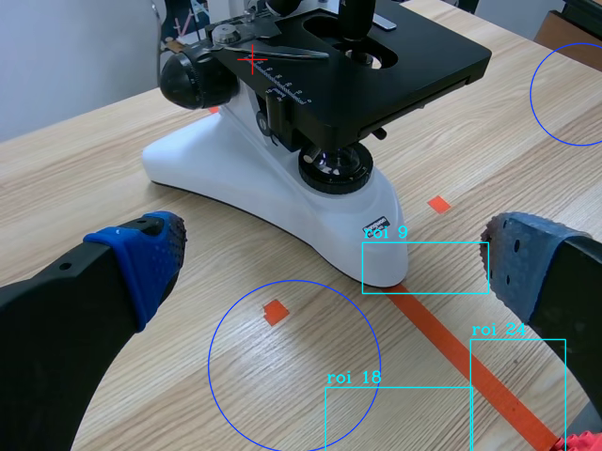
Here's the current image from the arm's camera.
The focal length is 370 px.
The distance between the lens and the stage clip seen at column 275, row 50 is 230 mm.
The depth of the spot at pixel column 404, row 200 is 408 mm.
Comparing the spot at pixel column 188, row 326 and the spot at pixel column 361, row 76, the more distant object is the spot at pixel column 188, row 326.
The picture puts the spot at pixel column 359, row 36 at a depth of 237 mm.
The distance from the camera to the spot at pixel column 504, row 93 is 542 mm.
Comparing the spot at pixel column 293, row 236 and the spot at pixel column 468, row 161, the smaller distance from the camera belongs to the spot at pixel column 293, row 236.
